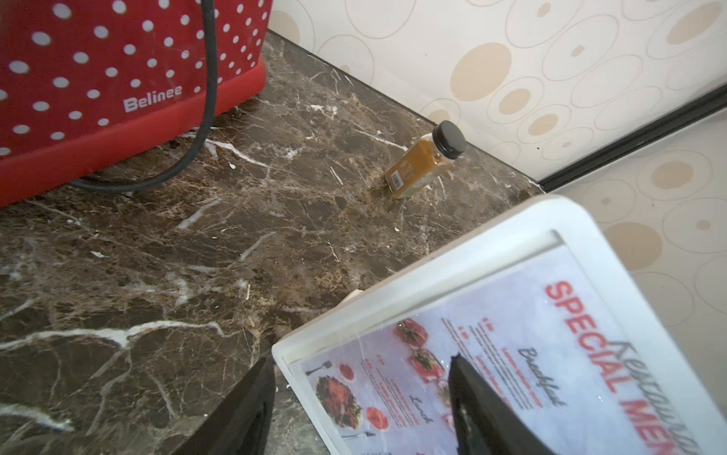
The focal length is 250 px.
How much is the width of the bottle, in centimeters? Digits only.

4.7

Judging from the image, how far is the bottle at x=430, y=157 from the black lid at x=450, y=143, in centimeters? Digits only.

2.7

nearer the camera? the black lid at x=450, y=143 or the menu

menu

